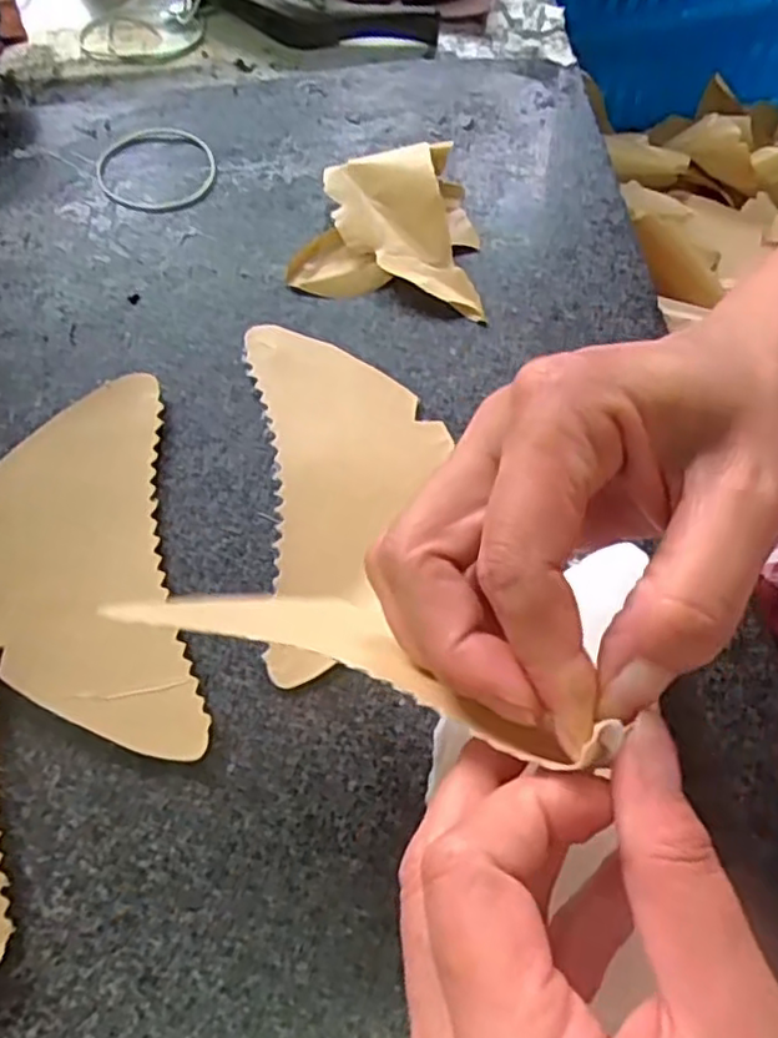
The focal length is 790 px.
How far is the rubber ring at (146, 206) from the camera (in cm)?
37.7
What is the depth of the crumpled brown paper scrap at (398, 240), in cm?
35.8
